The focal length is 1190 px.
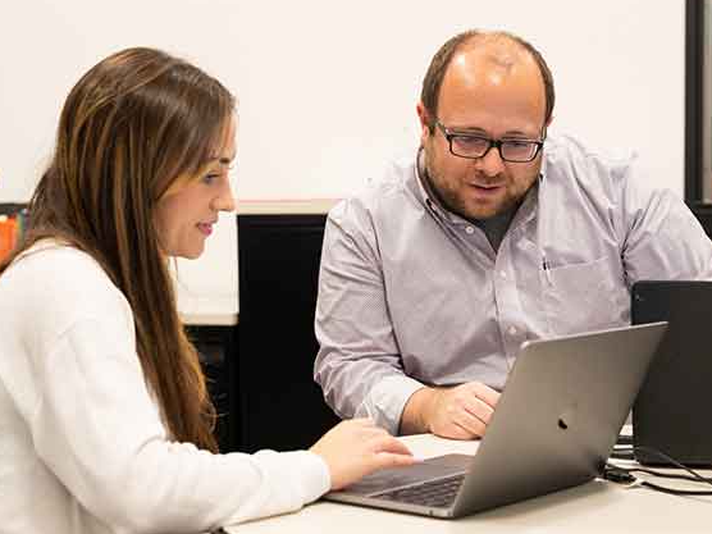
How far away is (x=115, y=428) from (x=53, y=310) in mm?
160

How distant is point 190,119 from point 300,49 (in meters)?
2.08

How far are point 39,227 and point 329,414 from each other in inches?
68.2

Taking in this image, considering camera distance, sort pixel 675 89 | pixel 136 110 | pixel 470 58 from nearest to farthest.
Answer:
1. pixel 136 110
2. pixel 470 58
3. pixel 675 89

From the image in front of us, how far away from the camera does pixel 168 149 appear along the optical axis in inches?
59.9

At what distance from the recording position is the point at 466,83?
219 centimetres

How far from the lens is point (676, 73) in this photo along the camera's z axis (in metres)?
3.30

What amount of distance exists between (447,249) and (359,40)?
1409 mm

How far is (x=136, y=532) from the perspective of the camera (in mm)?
1301

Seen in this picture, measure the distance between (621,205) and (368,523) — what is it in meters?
1.23

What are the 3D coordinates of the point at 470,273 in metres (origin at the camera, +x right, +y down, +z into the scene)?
(0.22, 0.01, 2.25)

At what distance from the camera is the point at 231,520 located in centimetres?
130

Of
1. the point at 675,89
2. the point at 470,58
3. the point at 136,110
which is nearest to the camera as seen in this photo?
the point at 136,110

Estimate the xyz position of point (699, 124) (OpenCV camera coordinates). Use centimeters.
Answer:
(95, -39, 329)

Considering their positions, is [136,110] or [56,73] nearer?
[136,110]

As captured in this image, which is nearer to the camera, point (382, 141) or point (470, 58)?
point (470, 58)

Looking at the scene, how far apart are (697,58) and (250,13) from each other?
1.32m

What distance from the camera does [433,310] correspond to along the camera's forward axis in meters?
2.24

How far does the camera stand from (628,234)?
2.34m

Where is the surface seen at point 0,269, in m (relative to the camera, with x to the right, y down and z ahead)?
(-0.44, 0.00, 1.47)

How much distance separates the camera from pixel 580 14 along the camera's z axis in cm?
334

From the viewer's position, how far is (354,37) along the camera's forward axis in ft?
11.6

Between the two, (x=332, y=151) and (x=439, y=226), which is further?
(x=332, y=151)
